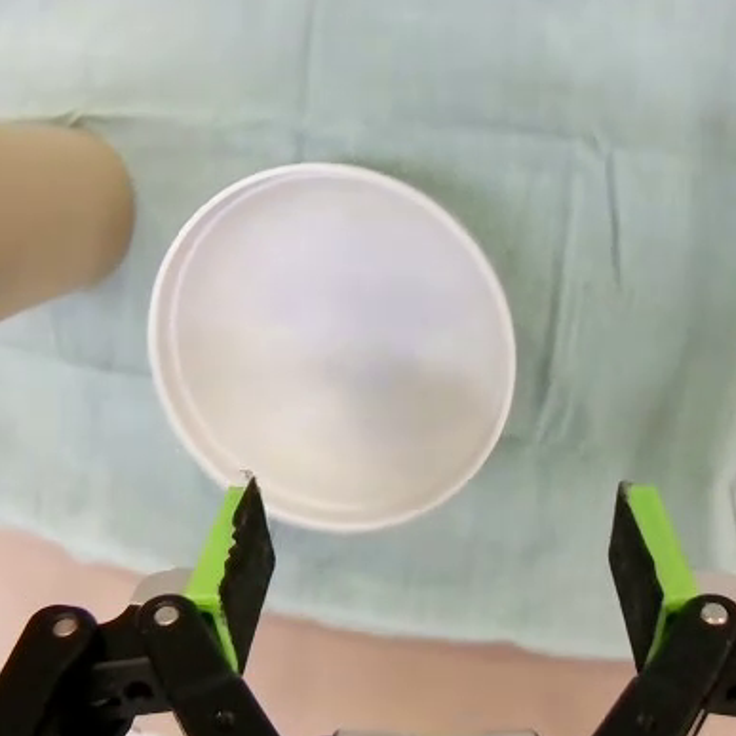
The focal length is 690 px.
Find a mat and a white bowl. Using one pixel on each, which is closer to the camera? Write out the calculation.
Mat: pixel (575, 69), depth ≈ 21.8 cm
White bowl: pixel (331, 343), depth ≈ 24.9 cm
Depths: 21.8 < 24.9
Closer to the camera: mat
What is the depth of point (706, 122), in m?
0.213
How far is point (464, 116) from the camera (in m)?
0.228
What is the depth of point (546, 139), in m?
0.226
